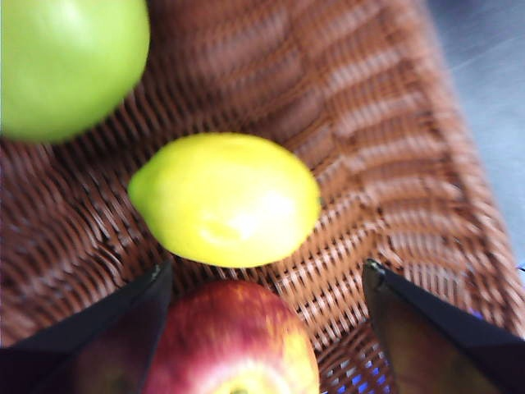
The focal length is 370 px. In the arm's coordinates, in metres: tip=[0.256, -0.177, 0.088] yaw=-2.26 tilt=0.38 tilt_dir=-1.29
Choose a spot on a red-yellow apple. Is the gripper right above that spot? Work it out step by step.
Red-yellow apple: pixel (234, 340)
Going straight down, the gripper lands at: (257, 261)
Error right in the picture: about -0.012 m
Error up in the picture: about -0.027 m
Picture right, in the arm's axes = (cos(yaw), sin(yaw)) = (cos(-2.26), sin(-2.26)) = (-0.636, -0.772)
Picture up, in the arm's axes = (-sin(yaw), cos(yaw)) = (0.772, -0.636)
Move = error right * picture right + error up * picture up = -0.012 * (-0.636, -0.772) + (-0.027) * (0.772, -0.636) = (-0.013, 0.026) m
Goal = tip + move = (0.256, -0.177) + (-0.013, 0.026) = (0.243, -0.151) m
Distance to move = sqrt((-0.013)^2 + 0.026^2) = 0.029 m
Lined up (within 0.02 m)? 0.029 >= 0.02, so no
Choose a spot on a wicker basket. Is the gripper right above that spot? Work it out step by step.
Wicker basket: pixel (368, 123)
Going straight down, the gripper lands at: (257, 261)
Error right in the picture: about 0.064 m
Error up in the picture: about 0.062 m
Picture right, in the arm's axes = (cos(yaw), sin(yaw)) = (cos(-2.26), sin(-2.26)) = (-0.636, -0.772)
Picture up, in the arm's axes = (-sin(yaw), cos(yaw)) = (0.772, -0.636)
Move = error right * picture right + error up * picture up = 0.064 * (-0.636, -0.772) + 0.062 * (0.772, -0.636) = (0.007, -0.089) m
Goal = tip + move = (0.256, -0.177) + (0.007, -0.089) = (0.263, -0.266) m
Distance to move = sqrt(0.007^2 + (-0.089)^2) = 0.089 m
Lined up (within 0.02 m)? 0.089 >= 0.02, so no
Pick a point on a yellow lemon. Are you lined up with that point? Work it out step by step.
Yellow lemon: pixel (225, 200)
Going straight down, the gripper lands at: (257, 261)
Error right in the picture: about -0.013 m
Error up in the picture: about 0.025 m
Picture right, in the arm's axes = (cos(yaw), sin(yaw)) = (cos(-2.26), sin(-2.26)) = (-0.636, -0.772)
Picture up, in the arm's axes = (-sin(yaw), cos(yaw)) = (0.772, -0.636)
Move = error right * picture right + error up * picture up = -0.013 * (-0.636, -0.772) + 0.025 * (0.772, -0.636) = (0.028, -0.006) m
Goal = tip + move = (0.256, -0.177) + (0.028, -0.006) = (0.284, -0.183) m
Distance to move = sqrt(0.028^2 + (-0.006)^2) = 0.029 m
Lined up (within 0.02 m)? 0.029 >= 0.02, so no
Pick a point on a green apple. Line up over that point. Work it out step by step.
Green apple: pixel (70, 61)
Going straight down, the gripper lands at: (257, 261)
Error right in the picture: about -0.063 m
Error up in the picture: about 0.071 m
Picture right, in the arm's axes = (cos(yaw), sin(yaw)) = (cos(-2.26), sin(-2.26)) = (-0.636, -0.772)
Picture up, in the arm's axes = (-sin(yaw), cos(yaw)) = (0.772, -0.636)
Move = error right * picture right + error up * picture up = -0.063 * (-0.636, -0.772) + 0.071 * (0.772, -0.636) = (0.095, 0.003) m
Goal = tip + move = (0.256, -0.177) + (0.095, 0.003) = (0.351, -0.174) m
Distance to move = sqrt(0.095^2 + 0.003^2) = 0.095 m
Lined up to begin with (within 0.02 m)? 0.095 >= 0.02, so no
